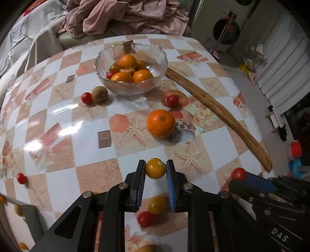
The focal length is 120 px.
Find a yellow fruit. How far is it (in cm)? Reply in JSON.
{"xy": [155, 168], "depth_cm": 11.2}
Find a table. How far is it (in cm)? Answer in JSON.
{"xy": [58, 120], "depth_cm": 15.6}
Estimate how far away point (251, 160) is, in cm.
18.0
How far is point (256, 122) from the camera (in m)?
0.22
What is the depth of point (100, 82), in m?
0.20
